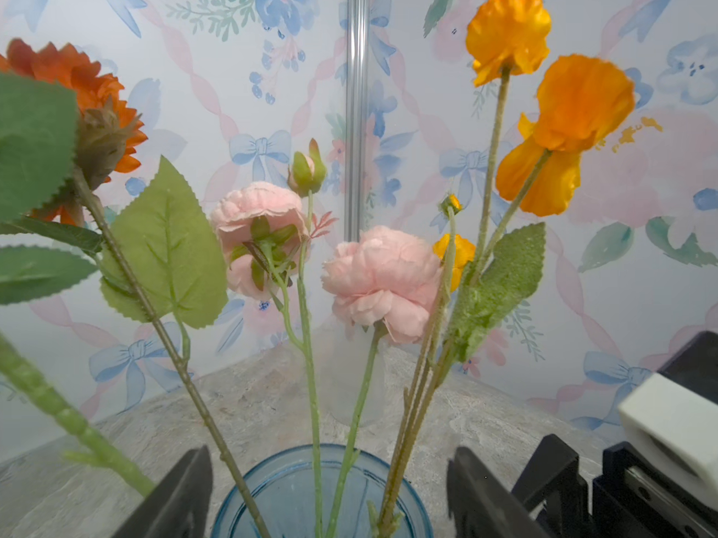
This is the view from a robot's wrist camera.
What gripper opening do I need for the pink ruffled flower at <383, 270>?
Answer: 6.1 centimeters
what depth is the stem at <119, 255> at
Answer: 19.4 centimeters
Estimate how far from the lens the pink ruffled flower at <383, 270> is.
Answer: 19.5 centimeters
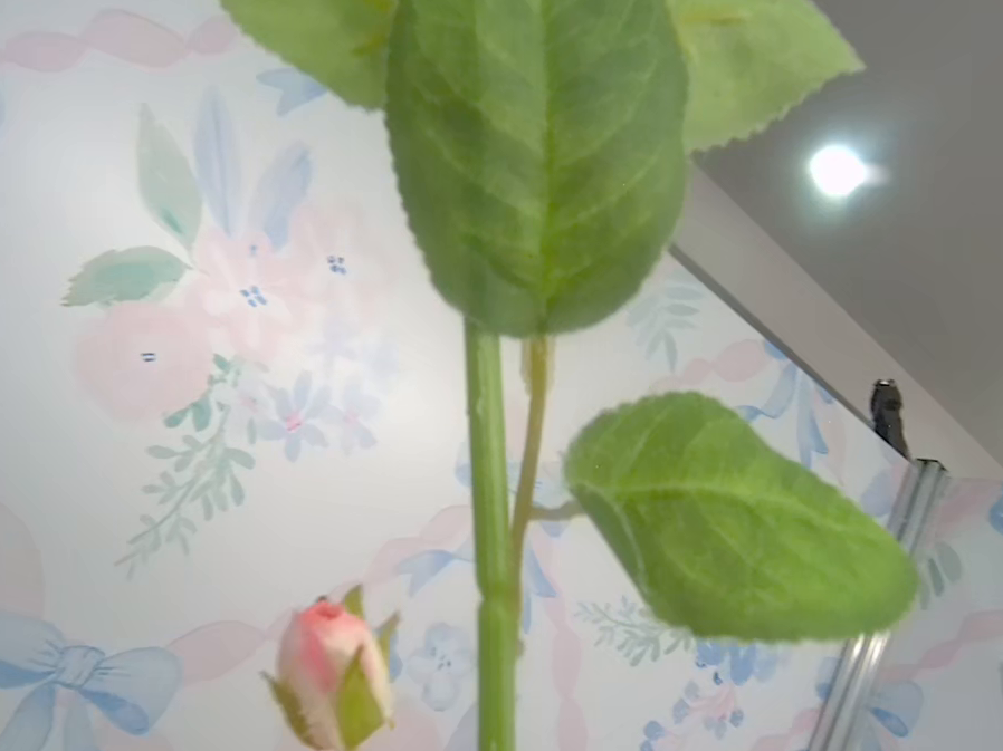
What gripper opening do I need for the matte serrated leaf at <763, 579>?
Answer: 2.2 centimeters
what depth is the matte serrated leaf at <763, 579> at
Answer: 8.2 centimeters
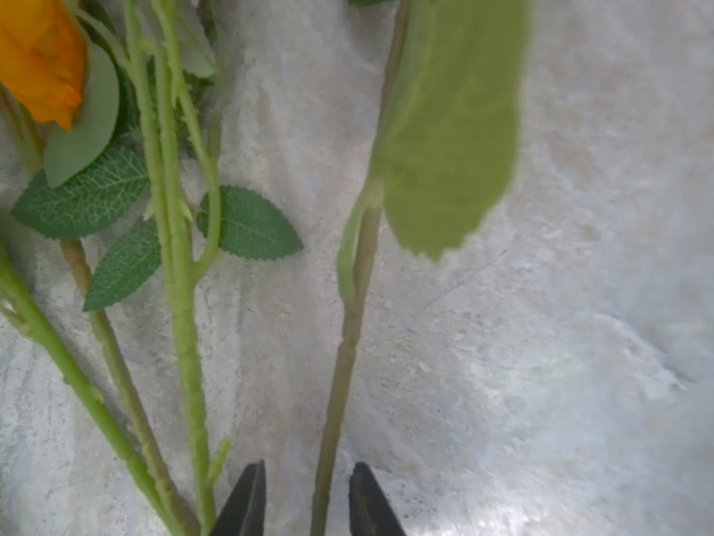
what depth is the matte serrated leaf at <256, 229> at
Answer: 10.1 centimeters
